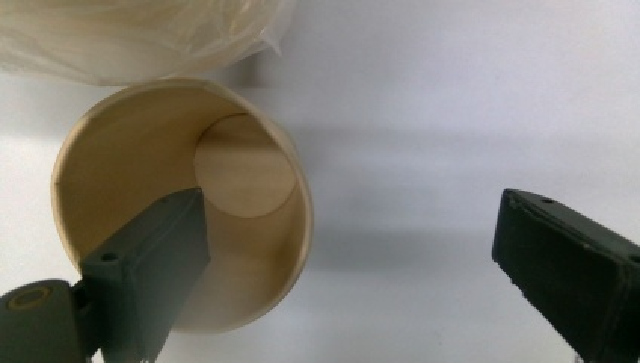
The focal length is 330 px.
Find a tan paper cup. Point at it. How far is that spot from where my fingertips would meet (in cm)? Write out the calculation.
Where the fingertips would meet: pixel (345, 200), depth ≈ 11.2 cm
Tan paper cup: pixel (174, 136), depth ≈ 13.7 cm
Forward = object depth - fingertip depth = 13.7 - 11.2 = 2.5 cm
Right of the fingertips ≈ -7.0 cm
Down from the fingertips ≈ -2.5 cm
Straight-line distance = √(forward² + right² + down²) = √(2.5² + (-7.0)² + (-2.5)²) = 7.8 cm
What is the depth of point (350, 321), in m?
0.184
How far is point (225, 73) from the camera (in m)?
0.158
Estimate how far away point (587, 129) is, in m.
0.160
